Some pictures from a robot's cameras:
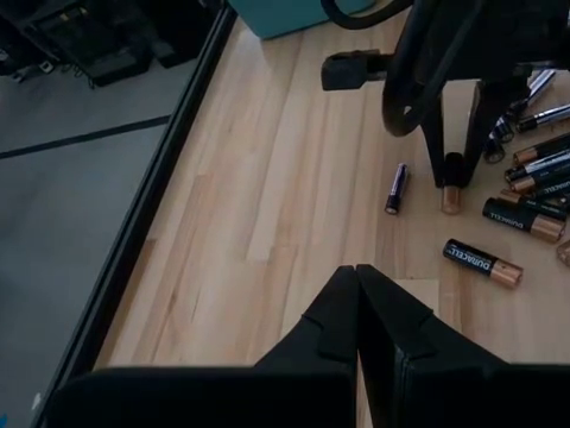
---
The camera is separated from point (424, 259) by 26 cm.
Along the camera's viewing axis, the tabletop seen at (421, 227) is 28 cm out.
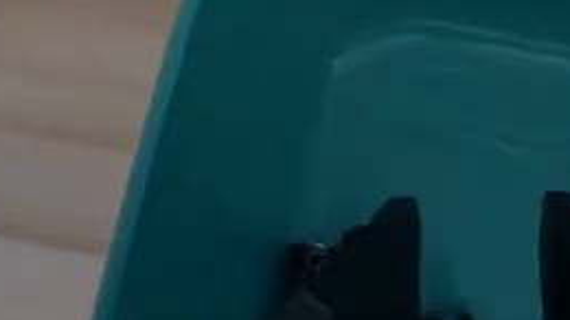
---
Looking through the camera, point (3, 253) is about 19 cm away.
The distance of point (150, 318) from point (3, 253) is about 9 cm.
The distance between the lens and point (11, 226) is 19 cm.
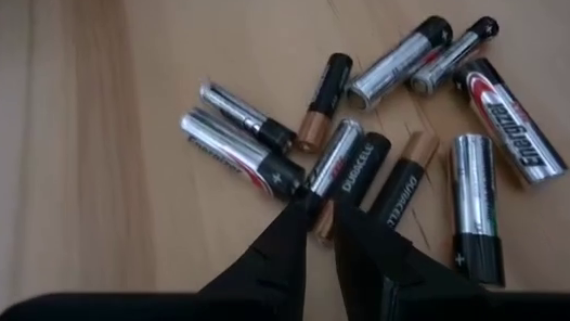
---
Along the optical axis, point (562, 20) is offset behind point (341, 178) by 3 cm.
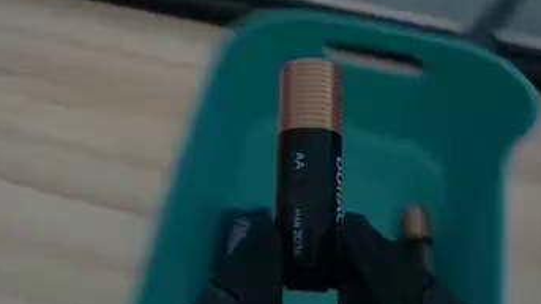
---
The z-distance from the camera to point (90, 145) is 29 cm.
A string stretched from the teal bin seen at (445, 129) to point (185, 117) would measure 14 cm.
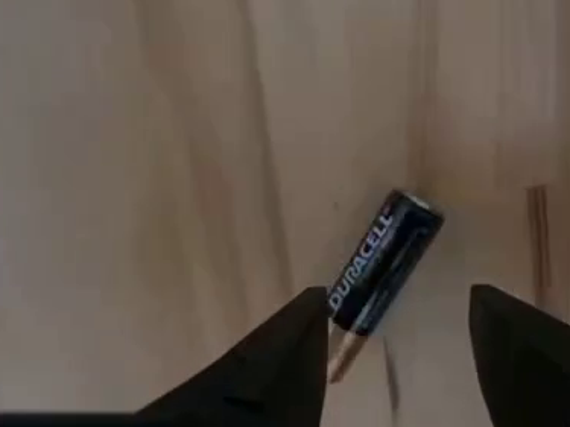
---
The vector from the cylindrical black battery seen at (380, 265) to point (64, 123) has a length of 8 cm.
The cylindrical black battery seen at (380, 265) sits 11 cm from the camera.
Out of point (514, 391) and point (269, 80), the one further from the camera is point (269, 80).
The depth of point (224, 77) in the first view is 52 cm.
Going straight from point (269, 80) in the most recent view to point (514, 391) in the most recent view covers 8 cm.
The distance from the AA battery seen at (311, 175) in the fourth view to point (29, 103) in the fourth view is 25 cm.
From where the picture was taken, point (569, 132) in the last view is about 11 cm away.
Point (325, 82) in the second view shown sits 18 cm from the camera.
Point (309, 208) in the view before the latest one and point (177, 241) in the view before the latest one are 12 cm apart.
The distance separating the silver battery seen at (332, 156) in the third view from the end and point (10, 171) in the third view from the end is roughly 13 cm.
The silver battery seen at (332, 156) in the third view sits 12 cm from the camera.
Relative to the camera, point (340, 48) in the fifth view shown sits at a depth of 11 cm.
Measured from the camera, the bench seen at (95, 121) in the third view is 15 cm away.
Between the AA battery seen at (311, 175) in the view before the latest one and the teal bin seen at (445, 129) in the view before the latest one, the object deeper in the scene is the teal bin.
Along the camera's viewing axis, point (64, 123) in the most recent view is 12 cm out.
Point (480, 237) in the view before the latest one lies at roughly 24 cm from the camera.
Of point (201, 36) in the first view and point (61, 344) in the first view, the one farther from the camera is point (201, 36) in the first view.
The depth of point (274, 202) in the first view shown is 36 cm.
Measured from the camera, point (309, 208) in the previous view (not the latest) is 10 cm away.
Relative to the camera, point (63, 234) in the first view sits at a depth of 203 cm.
